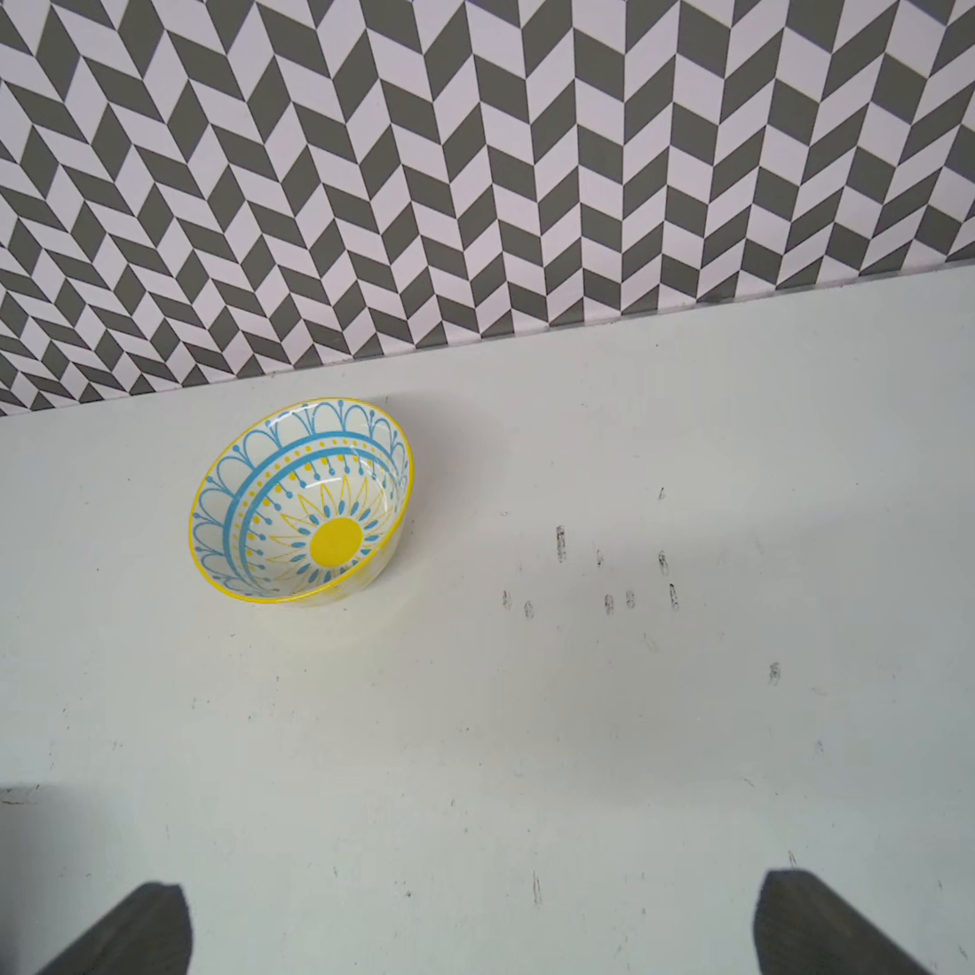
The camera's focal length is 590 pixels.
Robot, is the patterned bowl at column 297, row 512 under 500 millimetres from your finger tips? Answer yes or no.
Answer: Yes
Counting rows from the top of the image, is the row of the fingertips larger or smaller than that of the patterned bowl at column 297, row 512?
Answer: Larger
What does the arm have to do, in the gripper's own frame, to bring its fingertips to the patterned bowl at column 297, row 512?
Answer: Left: 79 millimetres, down: 49 millimetres, forward: 263 millimetres
